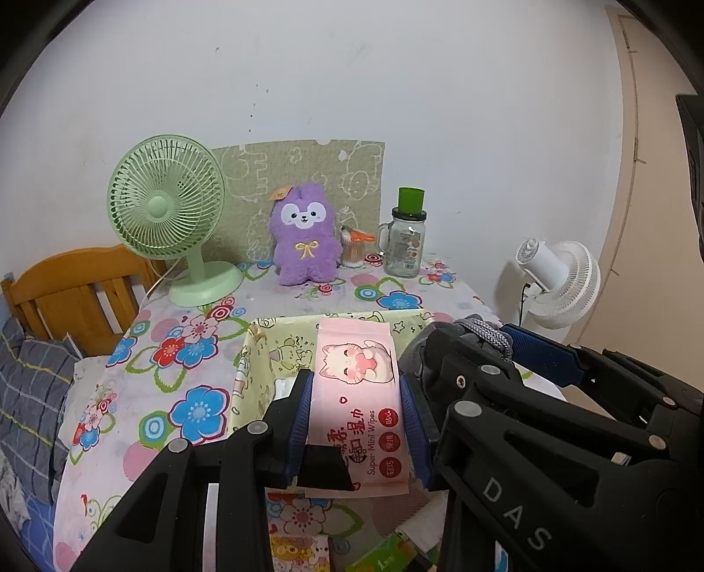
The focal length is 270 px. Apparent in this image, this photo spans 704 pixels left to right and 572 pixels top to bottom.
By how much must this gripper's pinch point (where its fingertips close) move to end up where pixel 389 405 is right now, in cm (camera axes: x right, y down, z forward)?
(1.5, 0.6, -2.3)

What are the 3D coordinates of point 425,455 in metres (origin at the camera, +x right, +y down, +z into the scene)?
(0.020, 0.041, 0.066)

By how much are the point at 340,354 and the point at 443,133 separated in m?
0.650

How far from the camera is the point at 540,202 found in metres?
0.684

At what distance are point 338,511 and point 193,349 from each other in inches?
12.28

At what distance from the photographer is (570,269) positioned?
0.594 m

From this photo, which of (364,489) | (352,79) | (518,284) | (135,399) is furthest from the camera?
(518,284)

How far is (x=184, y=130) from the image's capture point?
1.353 ft

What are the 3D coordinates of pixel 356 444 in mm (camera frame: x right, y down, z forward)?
(1, 52, 94)

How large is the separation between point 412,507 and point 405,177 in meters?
0.640

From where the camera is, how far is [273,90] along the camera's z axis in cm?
41.8

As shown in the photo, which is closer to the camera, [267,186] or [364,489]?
[364,489]

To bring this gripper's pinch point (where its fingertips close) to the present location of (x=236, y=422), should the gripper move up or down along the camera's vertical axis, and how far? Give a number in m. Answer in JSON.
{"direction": "down", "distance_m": 0.048}

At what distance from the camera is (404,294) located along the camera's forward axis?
513 mm

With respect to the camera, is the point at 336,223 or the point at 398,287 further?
the point at 336,223

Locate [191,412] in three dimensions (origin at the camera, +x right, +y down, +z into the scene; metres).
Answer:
(-0.199, 0.128, 0.270)

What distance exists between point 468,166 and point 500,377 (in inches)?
27.55

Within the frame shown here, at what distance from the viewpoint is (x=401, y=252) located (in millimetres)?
542

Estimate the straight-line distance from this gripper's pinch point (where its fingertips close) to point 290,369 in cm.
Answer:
19.1

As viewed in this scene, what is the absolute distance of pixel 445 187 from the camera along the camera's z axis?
61.8 cm

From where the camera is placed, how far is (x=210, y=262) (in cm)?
56.6

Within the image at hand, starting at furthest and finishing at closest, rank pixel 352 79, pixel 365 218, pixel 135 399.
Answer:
pixel 365 218, pixel 352 79, pixel 135 399

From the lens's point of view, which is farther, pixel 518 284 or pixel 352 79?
pixel 518 284

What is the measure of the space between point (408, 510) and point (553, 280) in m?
0.717

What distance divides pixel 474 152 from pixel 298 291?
1.862ft

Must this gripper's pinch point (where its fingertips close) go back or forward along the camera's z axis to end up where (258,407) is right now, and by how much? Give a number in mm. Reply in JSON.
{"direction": "forward", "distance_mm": 90}

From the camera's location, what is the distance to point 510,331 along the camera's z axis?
13.1cm
